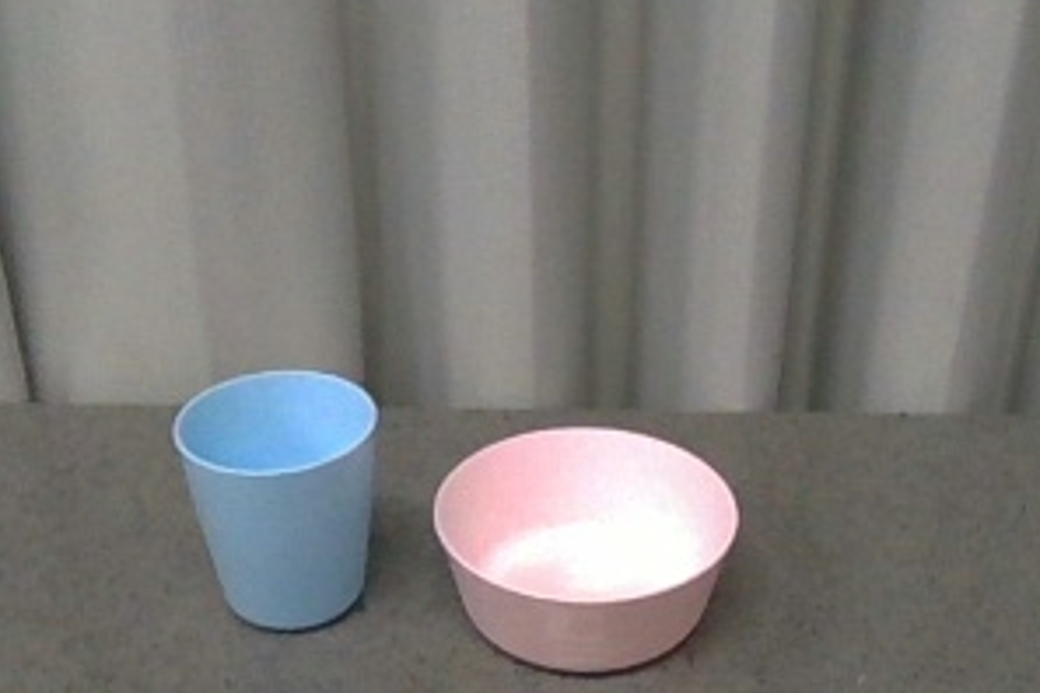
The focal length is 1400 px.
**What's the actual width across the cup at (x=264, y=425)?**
About 6.7 cm.

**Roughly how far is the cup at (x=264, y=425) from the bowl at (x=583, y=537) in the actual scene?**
About 14.3 cm.

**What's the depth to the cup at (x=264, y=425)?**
About 57.3 cm.

